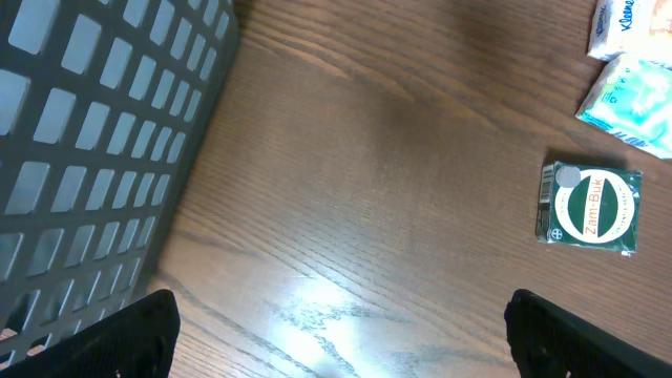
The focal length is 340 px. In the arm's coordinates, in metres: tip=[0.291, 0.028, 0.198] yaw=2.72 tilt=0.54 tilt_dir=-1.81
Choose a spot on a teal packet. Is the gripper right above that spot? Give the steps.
Teal packet: pixel (626, 106)
Spot straight below the gripper: (361, 246)
Offset right in the image ≈ 0.199 m
Offset up in the image ≈ 0.111 m
Image right, in the arm's axes = (cos(yaw), sin(yaw)) = (cos(2.72), sin(2.72)) = (-0.912, 0.409)
Image up, in the arm's axes = (-sin(yaw), cos(yaw)) = (-0.409, -0.912)
Move = offset right × image right + offset up × image up = 0.199 × (-0.912, 0.409) + 0.111 × (-0.409, -0.912) = (-0.227, -0.020) m
Target = tip + move = (0.291, 0.028) + (-0.227, -0.020) = (0.064, 0.008) m
Distance to move = √((-0.227)² + (-0.020)²) = 0.228 m
Lined up (within 0.02 m)? 0.228 ≥ 0.02, so no
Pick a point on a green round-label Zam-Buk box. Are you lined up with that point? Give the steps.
Green round-label Zam-Buk box: pixel (589, 194)
Spot straight below the gripper: (361, 246)
Offset right in the image ≈ 0.174 m
Offset up in the image ≈ 0.045 m
Image right, in the arm's axes = (cos(yaw), sin(yaw)) = (cos(2.72), sin(2.72)) = (-0.912, 0.409)
Image up, in the arm's axes = (-sin(yaw), cos(yaw)) = (-0.409, -0.912)
Move = offset right × image right + offset up × image up = 0.174 × (-0.912, 0.409) + 0.045 × (-0.409, -0.912) = (-0.177, 0.030) m
Target = tip + move = (0.291, 0.028) + (-0.177, 0.030) = (0.114, 0.058) m
Distance to move = √((-0.177)² + 0.030²) = 0.180 m
Lined up (within 0.02 m)? 0.180 ≥ 0.02, so no
